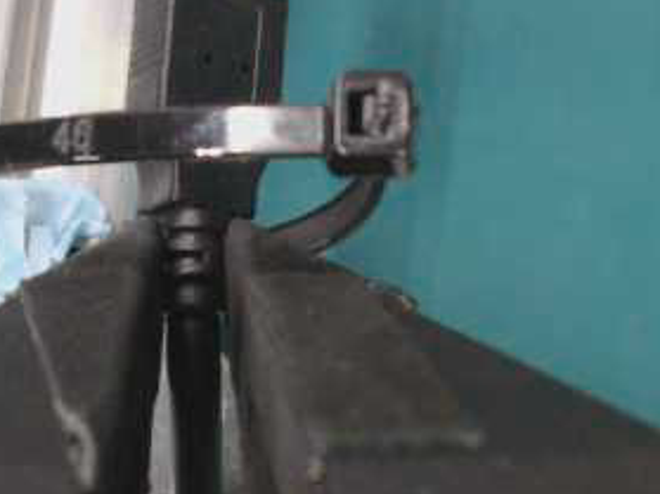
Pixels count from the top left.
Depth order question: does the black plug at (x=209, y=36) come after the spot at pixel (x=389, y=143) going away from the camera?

yes

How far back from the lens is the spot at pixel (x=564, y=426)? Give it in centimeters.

8.9 cm

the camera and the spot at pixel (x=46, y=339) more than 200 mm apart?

no

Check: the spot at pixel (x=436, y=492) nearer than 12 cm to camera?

yes

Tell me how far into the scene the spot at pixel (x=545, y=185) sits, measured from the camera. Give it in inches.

9.6 in

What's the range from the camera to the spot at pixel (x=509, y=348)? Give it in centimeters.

23.5 cm

